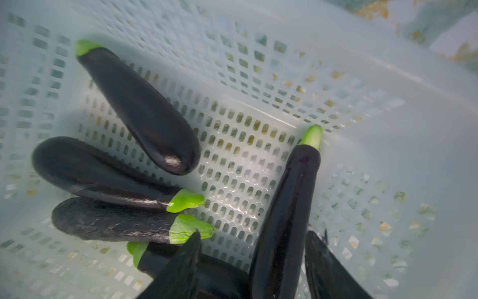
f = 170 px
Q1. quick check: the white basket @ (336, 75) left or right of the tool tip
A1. Right

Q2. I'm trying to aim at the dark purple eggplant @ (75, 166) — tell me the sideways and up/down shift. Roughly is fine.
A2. Left 0.16 metres and up 0.01 metres

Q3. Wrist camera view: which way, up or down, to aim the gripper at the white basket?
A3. Up

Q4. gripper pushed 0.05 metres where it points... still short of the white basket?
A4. No

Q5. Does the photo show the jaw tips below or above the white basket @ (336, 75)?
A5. Below

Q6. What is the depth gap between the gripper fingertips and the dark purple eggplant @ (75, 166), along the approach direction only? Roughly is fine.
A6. 0.06 metres

